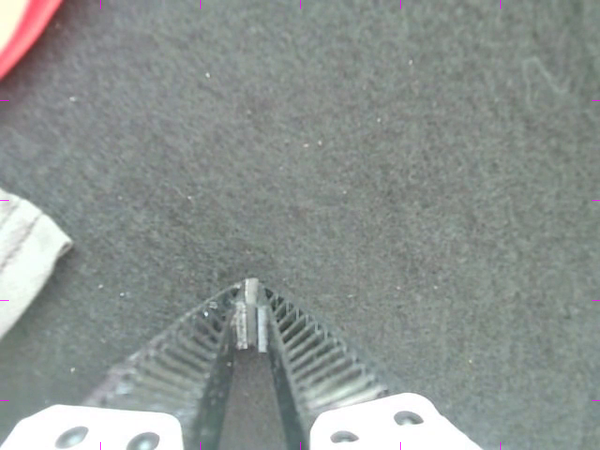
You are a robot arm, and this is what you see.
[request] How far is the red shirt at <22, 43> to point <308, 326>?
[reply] About 0.146 m.
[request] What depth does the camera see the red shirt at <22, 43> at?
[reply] Close to 0.154 m.
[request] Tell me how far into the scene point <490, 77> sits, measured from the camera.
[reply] 0.152 m or so.
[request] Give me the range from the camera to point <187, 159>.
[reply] It's about 0.158 m away.
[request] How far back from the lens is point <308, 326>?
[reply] 0.105 m.
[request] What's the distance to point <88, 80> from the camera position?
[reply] Roughly 0.161 m from the viewpoint.
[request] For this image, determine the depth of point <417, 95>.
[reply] Close to 0.153 m.
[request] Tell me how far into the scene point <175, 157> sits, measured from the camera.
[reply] 0.158 m.
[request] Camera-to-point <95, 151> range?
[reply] 0.160 m.
